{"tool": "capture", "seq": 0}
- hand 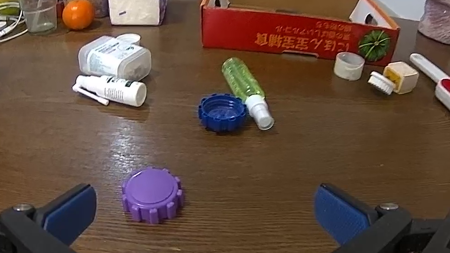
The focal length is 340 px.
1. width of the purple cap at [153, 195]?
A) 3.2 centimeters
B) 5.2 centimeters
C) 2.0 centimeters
B
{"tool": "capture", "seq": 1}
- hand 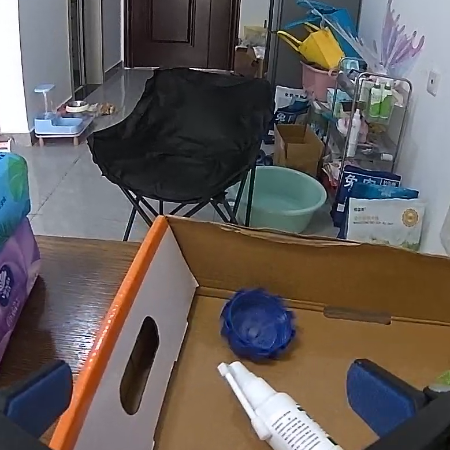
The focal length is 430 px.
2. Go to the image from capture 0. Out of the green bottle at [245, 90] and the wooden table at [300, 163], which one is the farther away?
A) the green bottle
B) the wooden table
A
